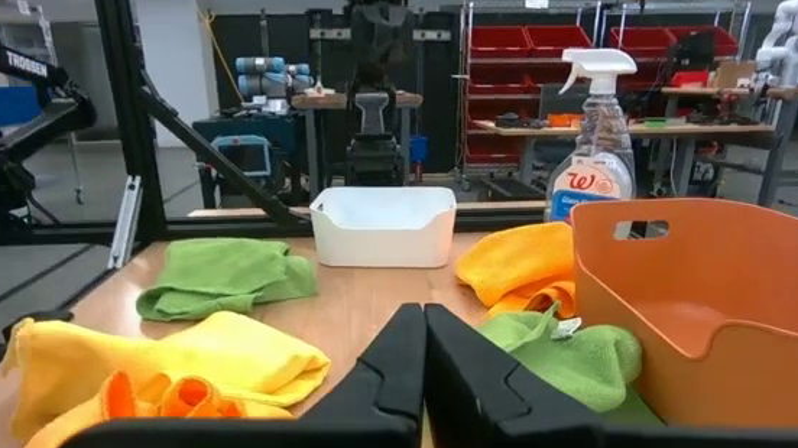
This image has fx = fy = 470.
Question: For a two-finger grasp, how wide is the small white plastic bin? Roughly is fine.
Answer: 177 mm

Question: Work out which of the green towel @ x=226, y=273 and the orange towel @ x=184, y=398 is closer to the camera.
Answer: The orange towel

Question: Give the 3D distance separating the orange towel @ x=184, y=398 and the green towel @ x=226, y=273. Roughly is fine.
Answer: 311 mm

